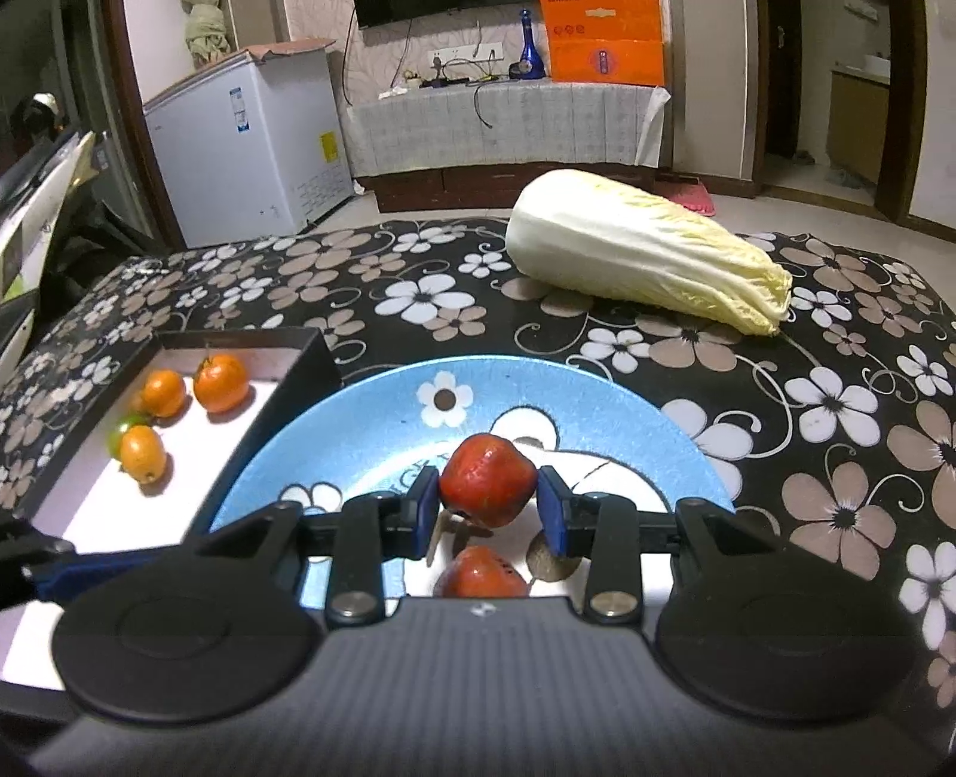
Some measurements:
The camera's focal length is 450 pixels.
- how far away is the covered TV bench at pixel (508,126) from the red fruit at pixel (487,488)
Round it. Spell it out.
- One hundred sixty-two centimetres.
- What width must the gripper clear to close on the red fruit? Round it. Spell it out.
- Three centimetres.
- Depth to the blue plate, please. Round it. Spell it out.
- Twenty-one centimetres.
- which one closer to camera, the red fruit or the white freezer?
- The red fruit.
